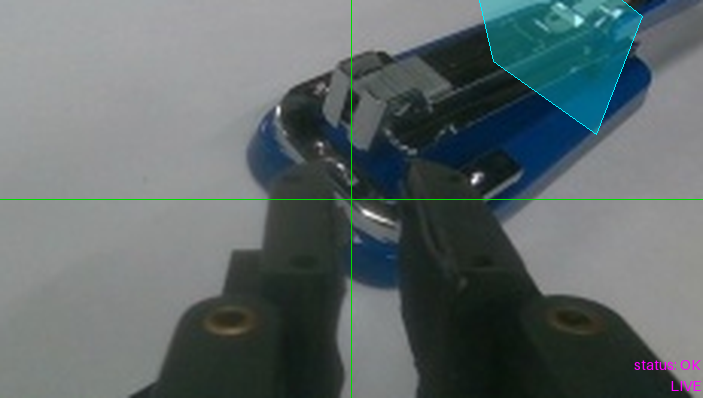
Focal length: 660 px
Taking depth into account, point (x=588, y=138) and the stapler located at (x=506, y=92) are 3.8 centimetres apart.
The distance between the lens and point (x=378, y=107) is 14.2 centimetres.
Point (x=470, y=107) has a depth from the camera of 16.6 centimetres.
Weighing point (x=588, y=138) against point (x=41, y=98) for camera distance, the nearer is point (x=41, y=98).
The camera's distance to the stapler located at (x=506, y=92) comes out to 17.5 centimetres.
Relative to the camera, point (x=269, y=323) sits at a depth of 7.2 centimetres.
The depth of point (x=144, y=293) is 14.1 centimetres.
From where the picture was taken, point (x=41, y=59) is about 17.7 centimetres away.
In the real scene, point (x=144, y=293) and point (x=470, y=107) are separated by 8.9 centimetres, point to point.
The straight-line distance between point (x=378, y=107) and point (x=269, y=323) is 7.9 centimetres.
